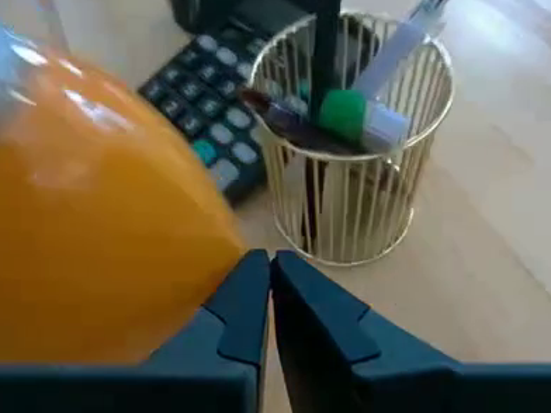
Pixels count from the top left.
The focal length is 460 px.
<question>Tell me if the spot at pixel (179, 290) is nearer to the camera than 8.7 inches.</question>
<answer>yes</answer>
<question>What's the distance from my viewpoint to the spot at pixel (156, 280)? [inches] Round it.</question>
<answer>The spot at pixel (156, 280) sits about 4 inches away.</answer>
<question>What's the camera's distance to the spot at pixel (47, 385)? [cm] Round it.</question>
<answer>Close to 3 centimetres.</answer>
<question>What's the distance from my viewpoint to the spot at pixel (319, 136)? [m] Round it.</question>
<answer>It's 0.18 metres away.</answer>
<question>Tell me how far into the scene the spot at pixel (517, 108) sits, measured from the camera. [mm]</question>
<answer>I'd say 293 millimetres.</answer>
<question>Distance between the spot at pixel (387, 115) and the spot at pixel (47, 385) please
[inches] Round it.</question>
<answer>Roughly 6 inches.</answer>
